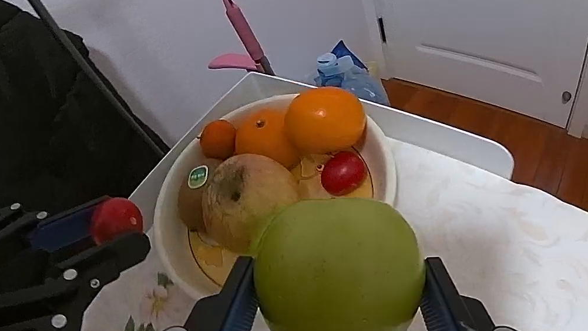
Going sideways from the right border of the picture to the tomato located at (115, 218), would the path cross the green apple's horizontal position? yes
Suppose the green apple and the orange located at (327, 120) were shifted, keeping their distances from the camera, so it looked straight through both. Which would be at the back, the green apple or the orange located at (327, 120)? the orange
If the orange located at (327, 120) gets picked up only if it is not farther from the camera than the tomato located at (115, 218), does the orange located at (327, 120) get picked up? no
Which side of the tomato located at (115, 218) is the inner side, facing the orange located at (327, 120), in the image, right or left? right
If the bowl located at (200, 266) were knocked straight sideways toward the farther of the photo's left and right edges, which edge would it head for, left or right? right
